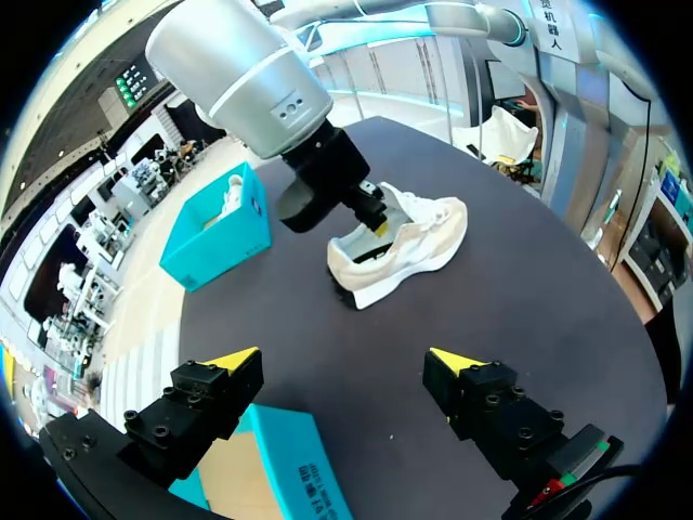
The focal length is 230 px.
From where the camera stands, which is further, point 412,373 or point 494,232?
point 494,232

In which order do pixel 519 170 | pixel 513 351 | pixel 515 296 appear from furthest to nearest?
pixel 519 170, pixel 515 296, pixel 513 351

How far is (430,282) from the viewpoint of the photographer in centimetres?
37.4

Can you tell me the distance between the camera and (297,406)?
0.307 meters

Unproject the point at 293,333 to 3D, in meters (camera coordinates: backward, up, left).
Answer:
(-0.394, -0.122, 0.091)

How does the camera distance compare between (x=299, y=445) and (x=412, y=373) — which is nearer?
(x=299, y=445)

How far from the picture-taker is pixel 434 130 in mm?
2397

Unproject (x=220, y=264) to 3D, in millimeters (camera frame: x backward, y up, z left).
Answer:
(-544, 2, 327)

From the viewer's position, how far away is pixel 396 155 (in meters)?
0.669

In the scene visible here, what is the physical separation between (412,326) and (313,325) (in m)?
0.169

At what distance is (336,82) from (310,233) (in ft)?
23.053

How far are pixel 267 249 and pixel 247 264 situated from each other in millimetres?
67

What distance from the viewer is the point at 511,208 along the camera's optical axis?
40.9 cm

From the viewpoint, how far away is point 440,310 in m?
0.339

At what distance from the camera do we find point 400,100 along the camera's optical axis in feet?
11.974

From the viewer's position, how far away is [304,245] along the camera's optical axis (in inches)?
20.71

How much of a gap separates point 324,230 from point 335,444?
17.50 inches

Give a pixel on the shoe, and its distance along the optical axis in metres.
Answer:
(413, 243), 0.335 metres
